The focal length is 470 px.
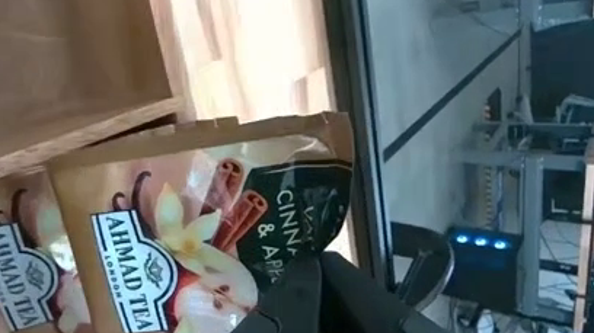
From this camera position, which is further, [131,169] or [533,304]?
[533,304]

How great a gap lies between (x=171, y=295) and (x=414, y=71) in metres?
2.669

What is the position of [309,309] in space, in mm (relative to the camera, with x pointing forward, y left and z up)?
(74, -2, -23)

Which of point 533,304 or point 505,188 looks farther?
point 505,188

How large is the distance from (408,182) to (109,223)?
2.675 metres

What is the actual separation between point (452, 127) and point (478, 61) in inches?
27.90

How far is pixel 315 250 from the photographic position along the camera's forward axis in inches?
4.21

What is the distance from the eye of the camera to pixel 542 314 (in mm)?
3366

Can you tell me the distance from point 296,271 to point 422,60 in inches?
110.92

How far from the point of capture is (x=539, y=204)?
3209 millimetres

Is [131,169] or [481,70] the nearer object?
[131,169]

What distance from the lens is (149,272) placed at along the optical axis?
11.1 centimetres

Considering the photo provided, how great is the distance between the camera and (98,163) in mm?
106

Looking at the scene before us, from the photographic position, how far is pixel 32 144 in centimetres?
10.7

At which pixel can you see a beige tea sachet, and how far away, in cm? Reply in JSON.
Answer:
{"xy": [188, 239], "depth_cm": 10.9}

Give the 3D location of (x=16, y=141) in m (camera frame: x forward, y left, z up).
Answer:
(0.117, 0.071, 0.006)

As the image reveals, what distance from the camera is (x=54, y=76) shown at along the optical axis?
148mm

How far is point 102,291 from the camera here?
112 mm
